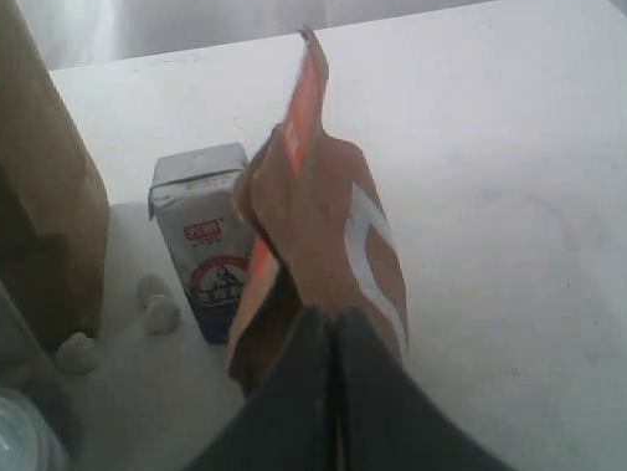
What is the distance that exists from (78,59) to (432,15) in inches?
18.40

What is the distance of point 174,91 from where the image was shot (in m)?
0.65

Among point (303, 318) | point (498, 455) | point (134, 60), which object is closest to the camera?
point (303, 318)

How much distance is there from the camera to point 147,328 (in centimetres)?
37.0

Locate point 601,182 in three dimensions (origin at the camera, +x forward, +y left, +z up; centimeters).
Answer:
(41.1, -19.4, 3.6)

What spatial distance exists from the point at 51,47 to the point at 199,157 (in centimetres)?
60.6

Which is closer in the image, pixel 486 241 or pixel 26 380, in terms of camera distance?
pixel 26 380

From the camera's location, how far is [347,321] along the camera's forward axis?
0.11 meters

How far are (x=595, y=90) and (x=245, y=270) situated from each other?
35.7 centimetres

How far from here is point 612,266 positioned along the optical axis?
351 millimetres

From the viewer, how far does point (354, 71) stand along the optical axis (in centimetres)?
61.4

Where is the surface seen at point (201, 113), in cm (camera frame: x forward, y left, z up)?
(59.5, 11.0, 11.9)

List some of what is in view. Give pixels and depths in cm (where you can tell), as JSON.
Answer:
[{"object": "carton", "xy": [204, 237], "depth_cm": 30.4}, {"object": "pouch", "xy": [311, 211]}]

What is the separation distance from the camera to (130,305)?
0.39 m

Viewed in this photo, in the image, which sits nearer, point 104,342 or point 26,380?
point 26,380

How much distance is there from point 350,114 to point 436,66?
0.380 feet

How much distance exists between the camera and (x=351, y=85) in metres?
0.59

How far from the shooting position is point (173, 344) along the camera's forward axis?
35.9 centimetres
